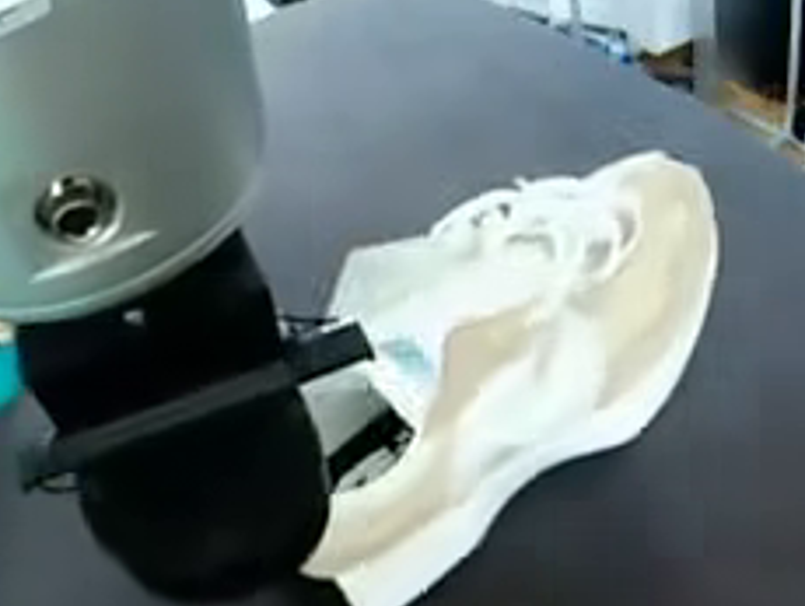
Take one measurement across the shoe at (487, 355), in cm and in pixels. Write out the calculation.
Physical span: about 12.2 cm
Opposite edges: (402, 241), (566, 460)
Span in the image = sqrt((566 - 402)^2 + (460 - 241)^2) = 274 px
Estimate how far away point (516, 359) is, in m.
0.298
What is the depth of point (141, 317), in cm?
18.1
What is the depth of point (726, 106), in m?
1.915
